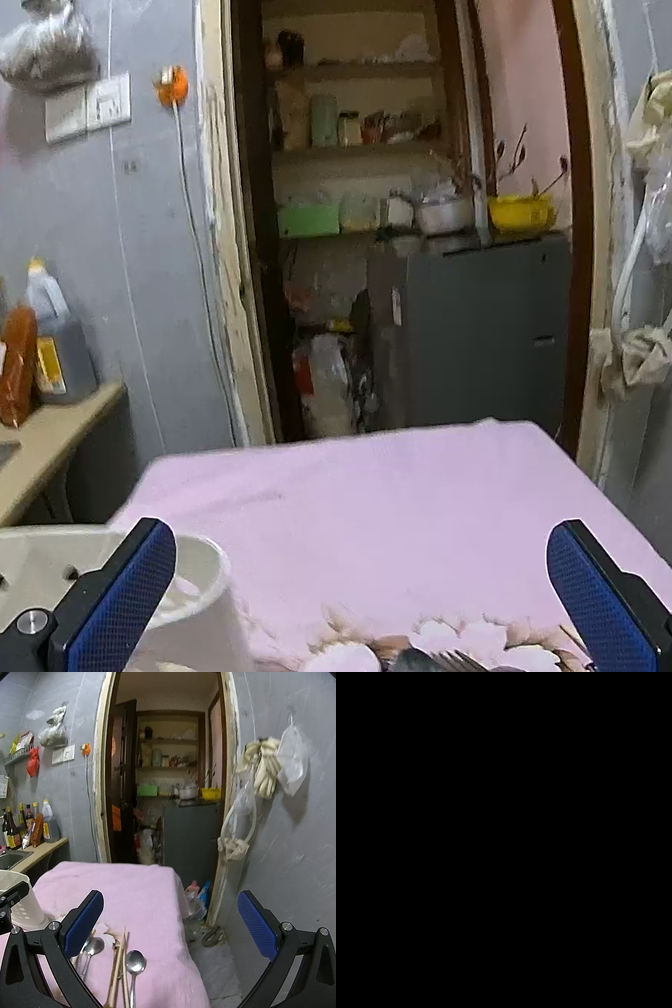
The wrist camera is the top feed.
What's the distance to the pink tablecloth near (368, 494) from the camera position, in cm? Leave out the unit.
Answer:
41.7
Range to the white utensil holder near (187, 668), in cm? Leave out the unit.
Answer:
15.9
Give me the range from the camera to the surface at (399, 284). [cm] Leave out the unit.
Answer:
121.0
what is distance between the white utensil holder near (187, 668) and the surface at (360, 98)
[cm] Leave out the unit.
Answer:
217.9
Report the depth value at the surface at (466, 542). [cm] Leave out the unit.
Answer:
34.3
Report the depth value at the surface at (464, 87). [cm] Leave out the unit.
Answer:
177.2
